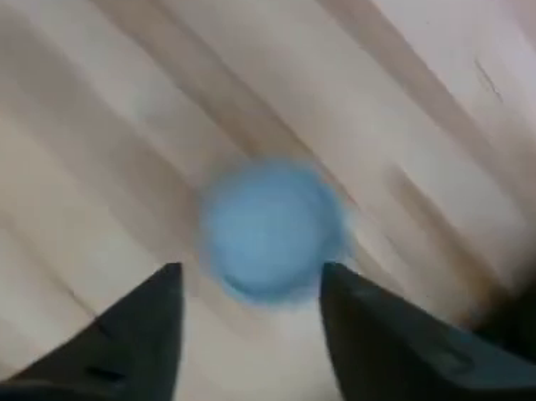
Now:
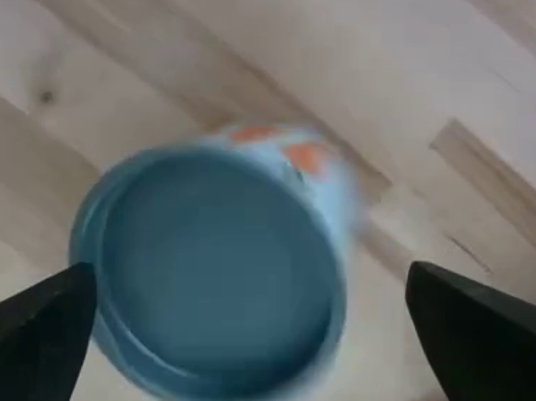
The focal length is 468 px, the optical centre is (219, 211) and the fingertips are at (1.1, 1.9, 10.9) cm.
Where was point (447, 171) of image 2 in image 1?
[390, 199]
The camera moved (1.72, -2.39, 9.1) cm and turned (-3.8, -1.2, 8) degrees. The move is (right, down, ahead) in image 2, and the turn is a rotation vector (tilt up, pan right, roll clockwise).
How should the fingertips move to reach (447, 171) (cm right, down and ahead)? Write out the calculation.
Match in image 1: (390, 199)
Lens distortion: small
With the camera's turn undone = (390, 199) rotated by (3.8, 1.2, -8) degrees = (397, 143)
Disparity in x = 397 - 447 = -50 px
Pixels from centre = 397 - 219 = 178 px
Depth = (focal length * move right - pixels from centre * move ahead) / disparity = (468 * 1.72 - 178 * 9.1) / (-50) = (804.96 - 1619.8) / (-50) = -814.84 / (-50) = 16.3 cm
Right of the camera = (x - centre x) * depth / focal length = (447 - 219) * 16.3 / 468 = 7.9 cm
Down from the camera = (y - centre y) * depth / focal length = (171 - 211) * 16.3 / 468 = -1.4 cm
From the fingertips = (right, down, depth) - fingertips = (7.9, -1.4, 16.3) - (1.1, 1.9, 10.9) = (6.8, -3.3, 5.4) cm
Between the fingers? no
